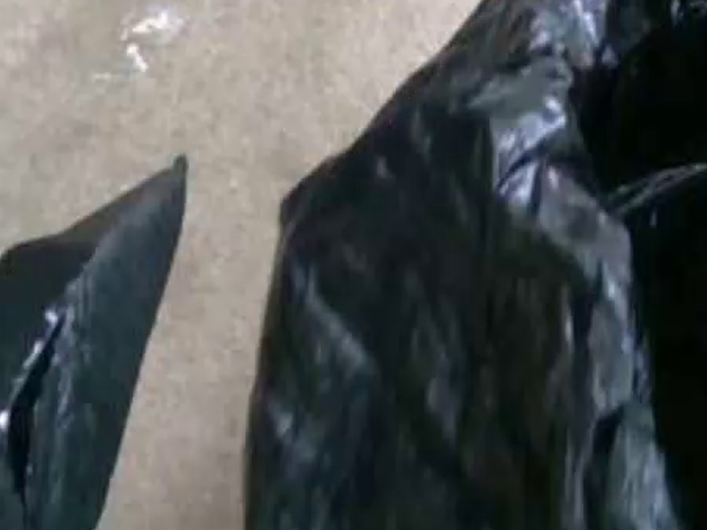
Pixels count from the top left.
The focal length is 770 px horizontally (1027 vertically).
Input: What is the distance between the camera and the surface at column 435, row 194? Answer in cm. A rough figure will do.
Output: 11 centimetres
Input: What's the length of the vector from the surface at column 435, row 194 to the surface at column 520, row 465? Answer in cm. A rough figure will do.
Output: 3 centimetres
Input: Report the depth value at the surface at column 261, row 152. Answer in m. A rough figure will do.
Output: 0.45 metres
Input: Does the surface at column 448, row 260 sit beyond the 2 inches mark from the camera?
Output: yes
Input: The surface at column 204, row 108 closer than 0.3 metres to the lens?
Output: no
